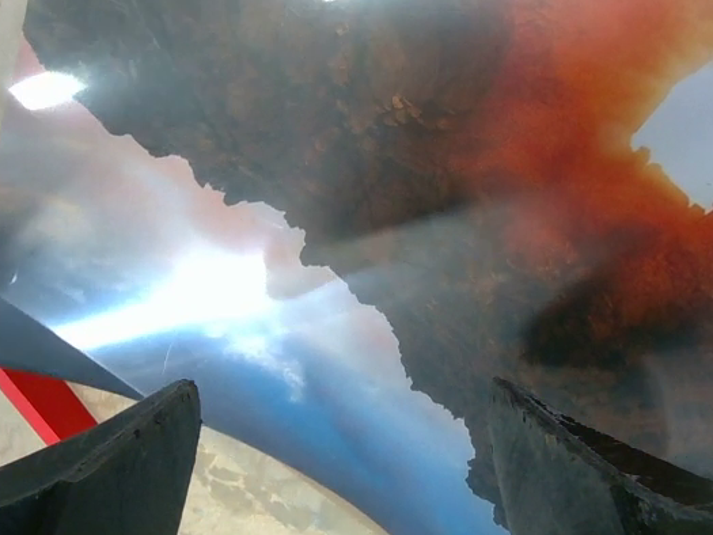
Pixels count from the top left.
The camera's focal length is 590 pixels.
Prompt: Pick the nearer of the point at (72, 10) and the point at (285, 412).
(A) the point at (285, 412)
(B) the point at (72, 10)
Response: (B)

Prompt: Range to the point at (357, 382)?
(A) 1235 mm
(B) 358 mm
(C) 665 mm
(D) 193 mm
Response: (D)

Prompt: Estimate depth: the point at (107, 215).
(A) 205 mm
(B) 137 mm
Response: (A)

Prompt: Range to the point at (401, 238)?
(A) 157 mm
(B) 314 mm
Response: (A)

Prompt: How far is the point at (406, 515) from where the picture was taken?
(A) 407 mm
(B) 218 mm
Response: (B)

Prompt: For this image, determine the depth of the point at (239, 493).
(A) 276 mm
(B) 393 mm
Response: (A)

